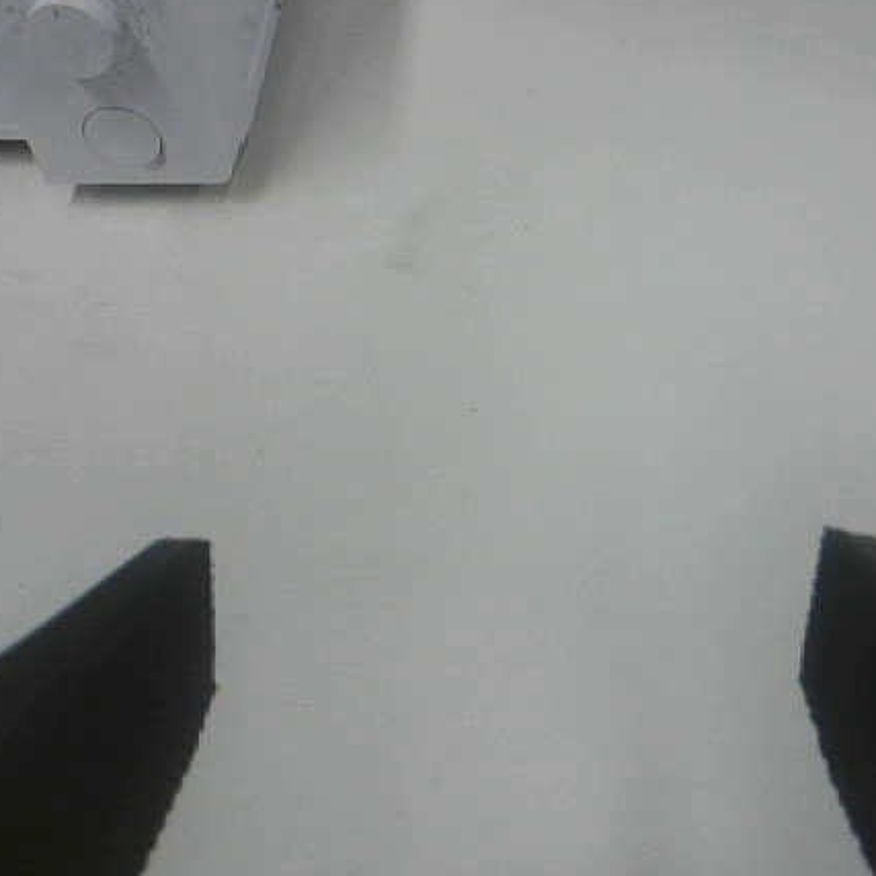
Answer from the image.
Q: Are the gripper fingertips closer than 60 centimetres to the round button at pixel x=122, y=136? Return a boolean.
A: True
